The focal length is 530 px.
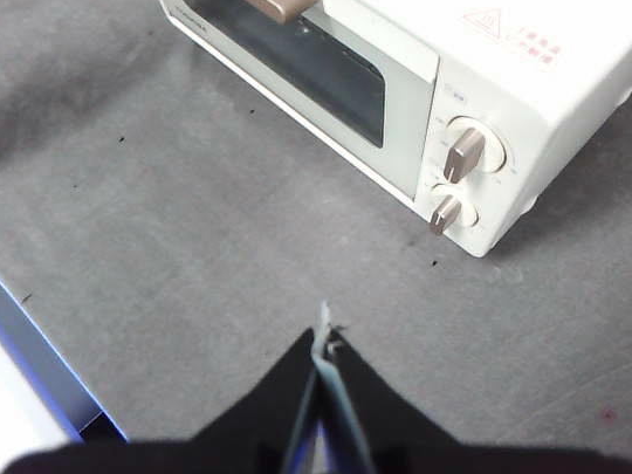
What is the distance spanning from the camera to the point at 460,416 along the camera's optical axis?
374mm

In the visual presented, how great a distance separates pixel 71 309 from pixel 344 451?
1.274ft

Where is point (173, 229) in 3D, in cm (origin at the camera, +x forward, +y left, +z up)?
(44.7, 12.0, 0.6)

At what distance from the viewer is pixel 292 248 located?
1.422 feet

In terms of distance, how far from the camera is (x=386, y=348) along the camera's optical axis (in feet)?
1.301

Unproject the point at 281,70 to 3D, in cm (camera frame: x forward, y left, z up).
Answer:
(41.8, 2.7, 13.1)

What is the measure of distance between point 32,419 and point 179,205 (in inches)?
7.78

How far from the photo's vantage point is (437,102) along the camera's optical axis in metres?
0.280

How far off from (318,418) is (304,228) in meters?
0.324

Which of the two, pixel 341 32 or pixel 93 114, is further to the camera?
pixel 93 114

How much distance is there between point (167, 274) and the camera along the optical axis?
1.420 ft

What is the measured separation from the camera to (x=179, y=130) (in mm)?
486

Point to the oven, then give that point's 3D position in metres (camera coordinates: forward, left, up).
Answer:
(431, 66), at (0.262, -0.057, 0.085)

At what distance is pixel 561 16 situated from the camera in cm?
24.6

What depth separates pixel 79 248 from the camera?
0.447 m

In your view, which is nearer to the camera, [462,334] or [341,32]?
[341,32]

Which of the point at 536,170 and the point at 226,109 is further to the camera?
the point at 226,109

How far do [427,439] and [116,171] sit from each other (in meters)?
0.448
